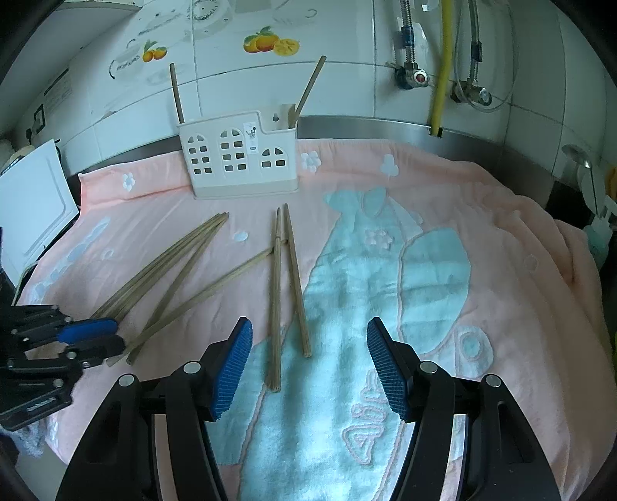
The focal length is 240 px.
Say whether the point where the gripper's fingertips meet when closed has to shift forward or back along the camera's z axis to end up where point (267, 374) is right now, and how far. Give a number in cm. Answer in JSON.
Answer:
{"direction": "forward", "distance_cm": 3.1}

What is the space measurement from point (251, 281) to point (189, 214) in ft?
0.658

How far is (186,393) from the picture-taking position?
0.198 feet

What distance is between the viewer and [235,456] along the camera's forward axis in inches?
4.38

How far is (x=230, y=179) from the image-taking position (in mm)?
357

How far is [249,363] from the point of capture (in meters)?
0.167

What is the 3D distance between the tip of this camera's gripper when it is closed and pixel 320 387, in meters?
0.057

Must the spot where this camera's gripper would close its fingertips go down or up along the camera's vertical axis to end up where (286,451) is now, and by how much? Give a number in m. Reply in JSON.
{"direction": "down", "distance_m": 0.084}

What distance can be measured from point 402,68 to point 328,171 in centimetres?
25.0

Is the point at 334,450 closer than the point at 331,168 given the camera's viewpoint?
Yes

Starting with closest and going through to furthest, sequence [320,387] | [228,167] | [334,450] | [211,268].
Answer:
1. [334,450]
2. [320,387]
3. [211,268]
4. [228,167]

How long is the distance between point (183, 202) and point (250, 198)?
134mm

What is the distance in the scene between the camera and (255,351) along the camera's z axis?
0.175 metres

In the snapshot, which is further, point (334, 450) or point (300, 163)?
point (300, 163)

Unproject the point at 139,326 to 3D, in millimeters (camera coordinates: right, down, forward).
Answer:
(-168, 64, 188)

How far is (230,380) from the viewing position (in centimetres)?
8.0

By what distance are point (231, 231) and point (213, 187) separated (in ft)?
0.409

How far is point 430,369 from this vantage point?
71mm

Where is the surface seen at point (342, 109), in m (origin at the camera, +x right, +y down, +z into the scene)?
(0.063, -0.279, 0.365)

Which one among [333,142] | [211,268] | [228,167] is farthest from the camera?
[333,142]

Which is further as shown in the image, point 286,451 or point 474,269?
point 474,269

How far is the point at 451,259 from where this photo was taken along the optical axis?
240 millimetres

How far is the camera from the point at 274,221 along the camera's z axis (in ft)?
1.030

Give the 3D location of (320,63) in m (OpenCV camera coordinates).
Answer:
(0.016, -0.251, 0.222)

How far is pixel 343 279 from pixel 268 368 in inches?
4.32

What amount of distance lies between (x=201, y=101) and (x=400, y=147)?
0.388 m

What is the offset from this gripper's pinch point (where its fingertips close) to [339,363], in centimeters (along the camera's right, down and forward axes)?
(2.2, 3.9, 3.4)
